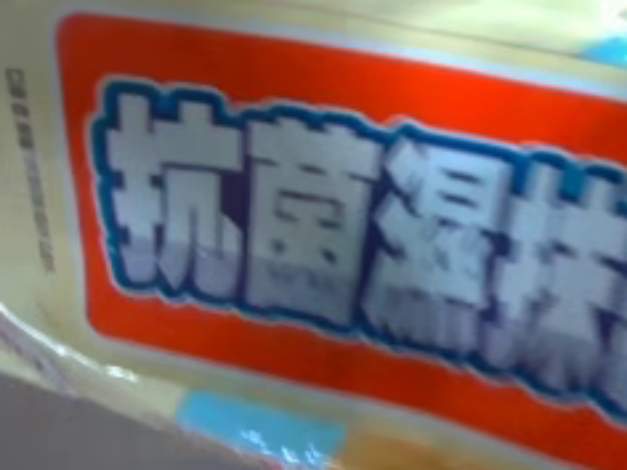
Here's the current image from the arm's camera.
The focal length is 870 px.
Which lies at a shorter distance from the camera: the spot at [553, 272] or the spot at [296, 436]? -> The spot at [553, 272]
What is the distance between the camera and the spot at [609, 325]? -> 8.7cm
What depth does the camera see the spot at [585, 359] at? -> 9.0cm
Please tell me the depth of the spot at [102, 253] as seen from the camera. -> 10.9cm
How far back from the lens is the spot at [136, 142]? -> 9.9cm
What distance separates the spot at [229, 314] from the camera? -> 10.7cm
